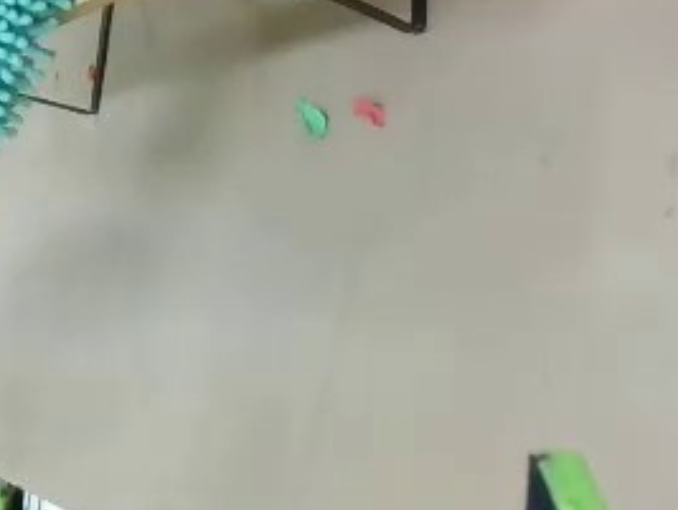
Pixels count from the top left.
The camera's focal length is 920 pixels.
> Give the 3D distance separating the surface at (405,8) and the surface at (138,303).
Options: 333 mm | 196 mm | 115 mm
333 mm
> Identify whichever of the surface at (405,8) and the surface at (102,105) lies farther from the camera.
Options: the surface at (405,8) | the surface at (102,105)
the surface at (102,105)
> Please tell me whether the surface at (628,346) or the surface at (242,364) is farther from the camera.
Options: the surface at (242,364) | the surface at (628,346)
the surface at (242,364)
